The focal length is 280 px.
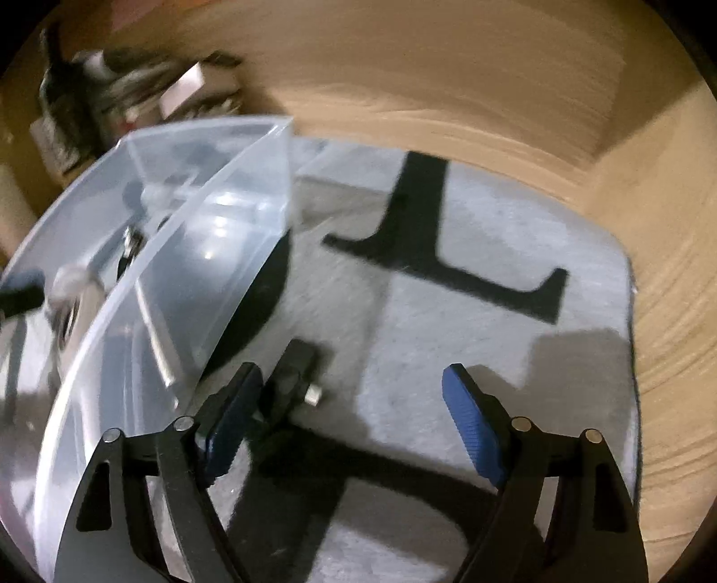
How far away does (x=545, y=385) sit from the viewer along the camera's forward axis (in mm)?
122

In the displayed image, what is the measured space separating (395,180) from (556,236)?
0.468ft

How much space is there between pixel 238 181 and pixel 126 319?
0.244 feet

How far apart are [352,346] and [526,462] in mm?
97

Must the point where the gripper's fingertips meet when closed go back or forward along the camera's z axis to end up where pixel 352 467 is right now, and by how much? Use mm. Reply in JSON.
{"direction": "back", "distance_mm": 27}

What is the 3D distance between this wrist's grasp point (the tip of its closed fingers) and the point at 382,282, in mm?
57

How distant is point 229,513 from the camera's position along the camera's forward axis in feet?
0.28

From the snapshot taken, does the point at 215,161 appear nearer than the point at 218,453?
No

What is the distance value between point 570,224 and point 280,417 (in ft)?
0.82

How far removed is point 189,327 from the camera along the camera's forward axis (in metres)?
0.10

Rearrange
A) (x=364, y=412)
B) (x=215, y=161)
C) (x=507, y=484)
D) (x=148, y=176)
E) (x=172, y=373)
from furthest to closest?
(x=148, y=176) > (x=215, y=161) > (x=364, y=412) > (x=172, y=373) > (x=507, y=484)

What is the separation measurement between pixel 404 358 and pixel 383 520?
3.13 inches

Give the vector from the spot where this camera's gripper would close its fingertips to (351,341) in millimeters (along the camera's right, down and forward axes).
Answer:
(-1, -15, 8)

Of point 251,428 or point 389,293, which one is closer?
point 251,428

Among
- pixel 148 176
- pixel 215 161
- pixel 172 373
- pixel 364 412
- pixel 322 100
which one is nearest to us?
pixel 172 373

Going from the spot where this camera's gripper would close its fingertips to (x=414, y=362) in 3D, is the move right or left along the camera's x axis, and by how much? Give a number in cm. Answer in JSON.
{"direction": "right", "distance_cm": 3.1}

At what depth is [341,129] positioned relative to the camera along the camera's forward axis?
0.936 feet

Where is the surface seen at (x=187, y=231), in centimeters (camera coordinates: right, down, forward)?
(-5.8, -2.4, 8.4)

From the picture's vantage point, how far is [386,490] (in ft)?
0.32

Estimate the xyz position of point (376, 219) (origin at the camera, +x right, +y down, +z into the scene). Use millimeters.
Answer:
(18, -54, 188)

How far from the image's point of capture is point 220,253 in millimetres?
114

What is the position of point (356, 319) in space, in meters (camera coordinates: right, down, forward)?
(0.003, 0.011, 0.145)

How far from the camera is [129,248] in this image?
12.2 centimetres

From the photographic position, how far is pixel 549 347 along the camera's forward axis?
0.14 m

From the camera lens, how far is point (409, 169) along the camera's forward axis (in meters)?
0.22

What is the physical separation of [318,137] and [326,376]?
29.4 cm

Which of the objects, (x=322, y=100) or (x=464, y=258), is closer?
(x=464, y=258)
